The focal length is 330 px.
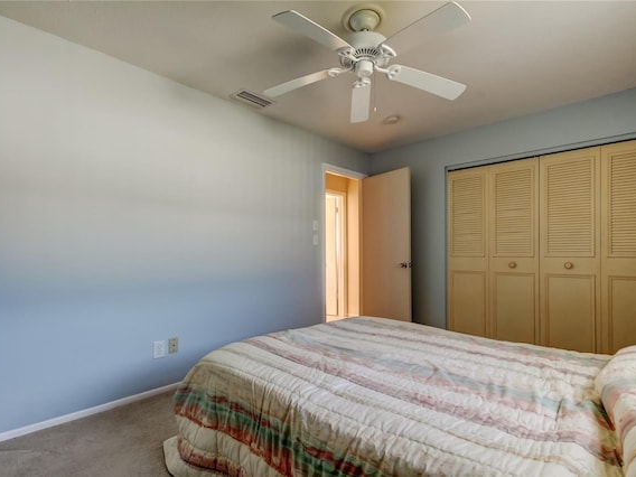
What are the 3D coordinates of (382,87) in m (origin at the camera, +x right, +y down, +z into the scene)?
(0.48, -1.12, 2.41)

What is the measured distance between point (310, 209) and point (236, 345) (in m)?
1.98

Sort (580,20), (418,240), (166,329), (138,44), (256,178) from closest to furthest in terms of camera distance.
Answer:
(580,20) → (138,44) → (166,329) → (256,178) → (418,240)

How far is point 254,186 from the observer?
114 inches

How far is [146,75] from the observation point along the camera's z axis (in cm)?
228

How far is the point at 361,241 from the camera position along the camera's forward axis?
12.9 feet

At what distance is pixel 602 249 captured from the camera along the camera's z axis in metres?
2.49

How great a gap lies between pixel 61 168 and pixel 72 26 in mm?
781

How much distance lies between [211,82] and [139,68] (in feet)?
1.49

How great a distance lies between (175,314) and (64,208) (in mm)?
956

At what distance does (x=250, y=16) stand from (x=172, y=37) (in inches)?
20.6

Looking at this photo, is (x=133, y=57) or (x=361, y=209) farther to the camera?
(x=361, y=209)

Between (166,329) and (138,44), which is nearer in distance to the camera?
(138,44)

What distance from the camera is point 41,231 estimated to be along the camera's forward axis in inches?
74.6

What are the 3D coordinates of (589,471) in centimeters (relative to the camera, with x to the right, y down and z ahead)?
(57, 49, 66)

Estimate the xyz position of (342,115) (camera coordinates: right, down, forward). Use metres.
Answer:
(0.22, -1.10, 2.93)

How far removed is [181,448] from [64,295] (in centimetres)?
117

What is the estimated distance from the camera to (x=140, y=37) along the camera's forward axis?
192cm

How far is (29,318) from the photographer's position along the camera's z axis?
72.9 inches

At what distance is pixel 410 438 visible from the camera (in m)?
0.82

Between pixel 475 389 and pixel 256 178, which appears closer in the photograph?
pixel 475 389

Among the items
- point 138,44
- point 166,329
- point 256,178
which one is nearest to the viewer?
point 138,44

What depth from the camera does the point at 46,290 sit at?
1.90 meters
